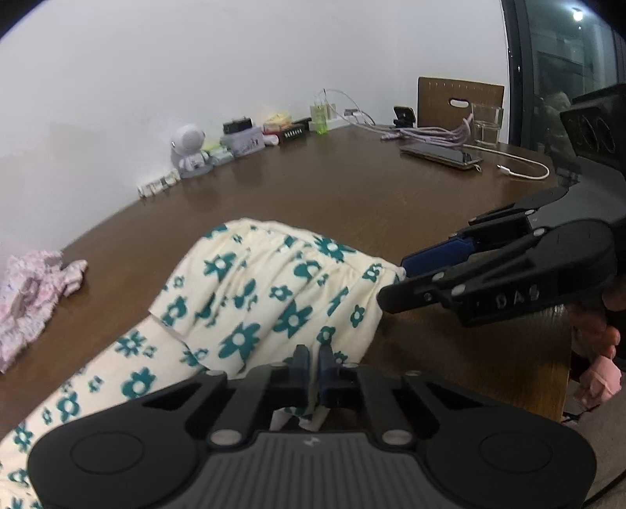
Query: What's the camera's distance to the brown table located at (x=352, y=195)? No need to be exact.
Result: 390 mm
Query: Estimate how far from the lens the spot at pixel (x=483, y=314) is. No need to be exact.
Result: 124 mm
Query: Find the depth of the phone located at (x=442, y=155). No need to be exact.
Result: 477 mm
